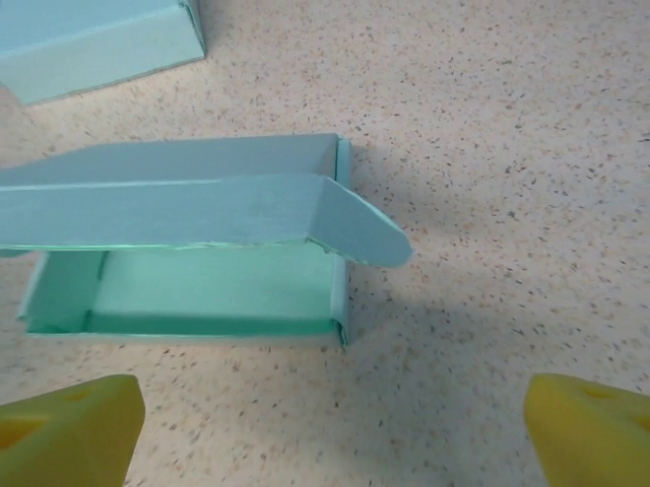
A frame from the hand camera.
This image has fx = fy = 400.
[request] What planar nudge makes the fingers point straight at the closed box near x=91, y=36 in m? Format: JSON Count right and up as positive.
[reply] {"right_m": -0.170, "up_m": 0.084}
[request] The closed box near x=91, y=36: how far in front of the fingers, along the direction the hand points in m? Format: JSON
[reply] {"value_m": 0.250}
